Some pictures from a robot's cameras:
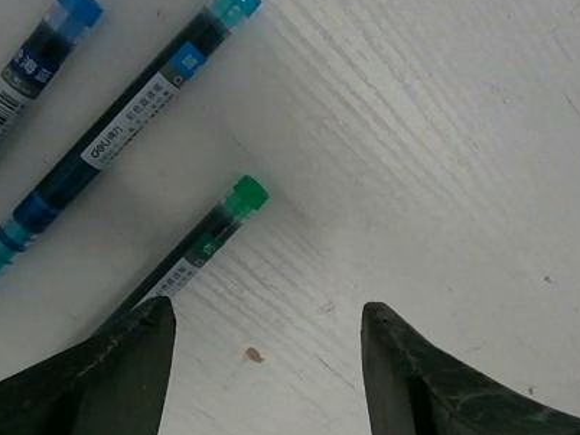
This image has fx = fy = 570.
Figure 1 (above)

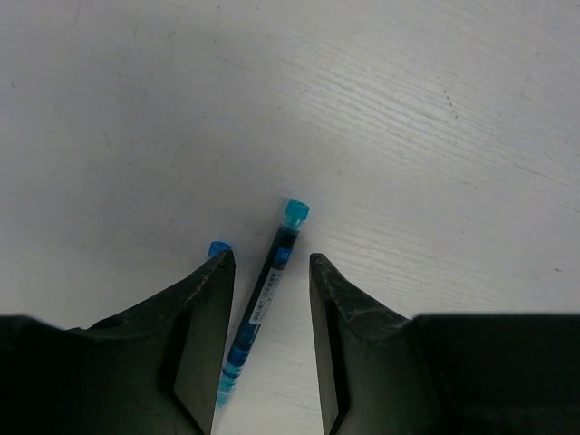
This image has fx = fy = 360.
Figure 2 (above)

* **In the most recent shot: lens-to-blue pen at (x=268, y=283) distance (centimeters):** 16
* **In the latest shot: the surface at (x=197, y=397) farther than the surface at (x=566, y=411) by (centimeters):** 6
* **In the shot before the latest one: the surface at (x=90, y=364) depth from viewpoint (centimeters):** 10
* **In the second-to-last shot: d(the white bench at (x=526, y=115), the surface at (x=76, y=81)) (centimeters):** 13
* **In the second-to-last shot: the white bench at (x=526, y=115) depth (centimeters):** 17
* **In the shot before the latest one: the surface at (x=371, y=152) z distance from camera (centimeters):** 17
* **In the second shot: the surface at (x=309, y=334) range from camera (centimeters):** 17
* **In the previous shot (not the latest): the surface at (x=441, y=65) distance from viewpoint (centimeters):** 16
